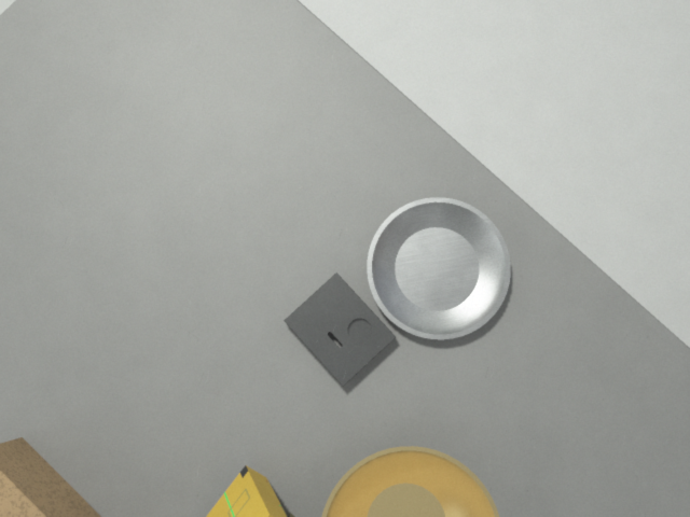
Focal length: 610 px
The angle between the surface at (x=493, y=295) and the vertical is 60 degrees.
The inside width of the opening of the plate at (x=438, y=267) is 12.7 cm.
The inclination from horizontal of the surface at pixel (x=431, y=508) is 0 degrees.
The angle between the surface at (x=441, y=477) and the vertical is 47 degrees.
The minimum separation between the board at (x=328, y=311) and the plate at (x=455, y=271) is 0.6 cm.
